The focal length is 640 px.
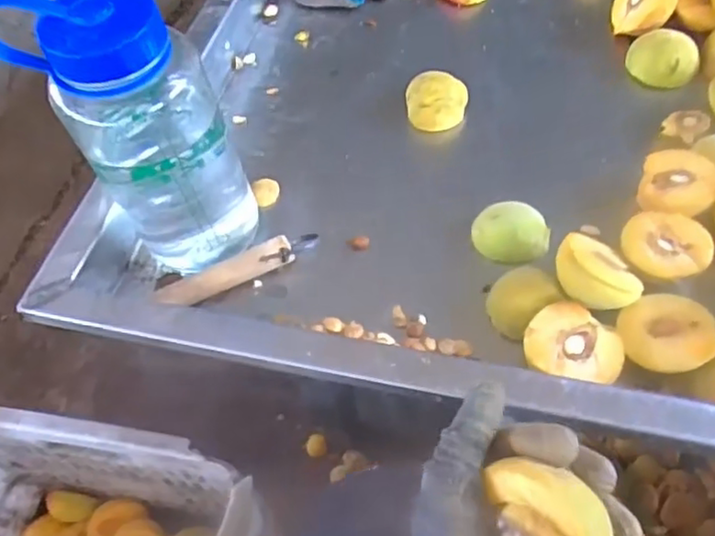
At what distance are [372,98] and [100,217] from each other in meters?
0.26

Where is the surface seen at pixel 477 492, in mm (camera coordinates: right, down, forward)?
(56, 104, 295)

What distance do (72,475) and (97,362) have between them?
23.0 centimetres

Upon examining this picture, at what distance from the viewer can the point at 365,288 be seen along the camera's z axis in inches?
19.93

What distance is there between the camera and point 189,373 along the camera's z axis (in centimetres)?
86.6

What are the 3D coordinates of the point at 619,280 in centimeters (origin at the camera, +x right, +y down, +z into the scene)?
(17.7, 0.8, 42.4)

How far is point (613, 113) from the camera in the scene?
1.881ft

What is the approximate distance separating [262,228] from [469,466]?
11.67 inches

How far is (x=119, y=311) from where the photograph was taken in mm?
450

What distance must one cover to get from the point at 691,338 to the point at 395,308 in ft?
0.68

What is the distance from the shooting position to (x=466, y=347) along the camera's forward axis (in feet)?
1.50

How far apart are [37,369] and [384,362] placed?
0.73m

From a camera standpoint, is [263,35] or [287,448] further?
[287,448]

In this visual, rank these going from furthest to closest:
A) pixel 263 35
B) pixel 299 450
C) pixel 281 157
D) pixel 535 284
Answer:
pixel 299 450 > pixel 263 35 > pixel 281 157 > pixel 535 284

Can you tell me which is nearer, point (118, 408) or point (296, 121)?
point (296, 121)

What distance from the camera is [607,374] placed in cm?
40.4

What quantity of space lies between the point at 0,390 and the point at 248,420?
0.36m

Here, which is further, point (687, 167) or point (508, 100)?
point (508, 100)

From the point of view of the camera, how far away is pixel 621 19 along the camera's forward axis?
0.63m

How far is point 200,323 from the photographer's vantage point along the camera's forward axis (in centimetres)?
43.9

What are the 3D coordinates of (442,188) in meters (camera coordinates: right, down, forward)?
(0.074, -0.069, 0.555)

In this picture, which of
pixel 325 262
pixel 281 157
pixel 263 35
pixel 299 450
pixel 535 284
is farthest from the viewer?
pixel 299 450

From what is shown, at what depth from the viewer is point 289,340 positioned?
42.2 centimetres
